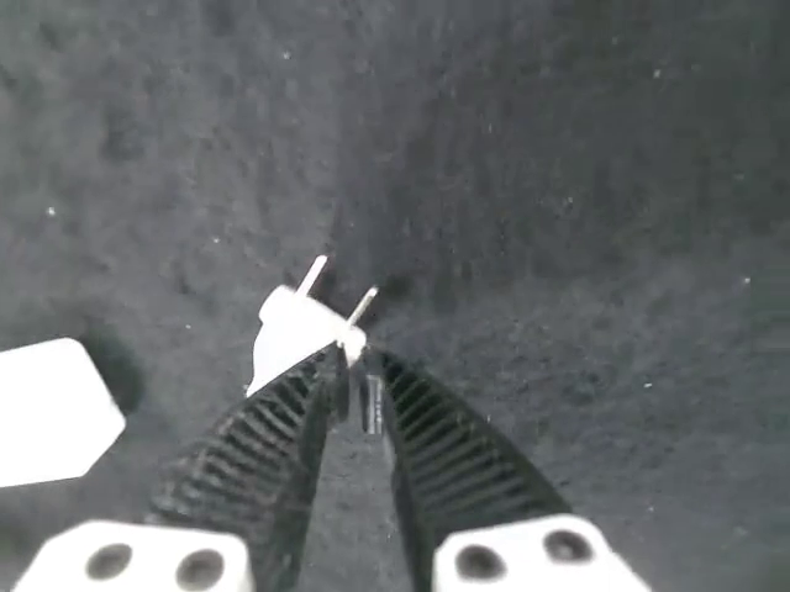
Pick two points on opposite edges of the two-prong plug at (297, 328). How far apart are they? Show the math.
Real size ~ 2.6 cm
Endpoints: (259, 320), (366, 343)
Size in pixels = sqrt((366 - 259)**2 + (343 - 320)**2) = 109 px
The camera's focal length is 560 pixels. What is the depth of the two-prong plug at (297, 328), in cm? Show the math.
Depth = focal length * real size / size in pixels = 560 * 2.6 / 109 = 13.4 cm
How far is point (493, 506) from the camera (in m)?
0.085
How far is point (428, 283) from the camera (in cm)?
12.5
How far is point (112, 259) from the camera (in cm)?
13.1
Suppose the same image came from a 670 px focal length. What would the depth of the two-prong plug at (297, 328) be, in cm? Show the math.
Depth = focal length * real size / size in pixels = 670 * 2.6 / 109 = 16.0 cm
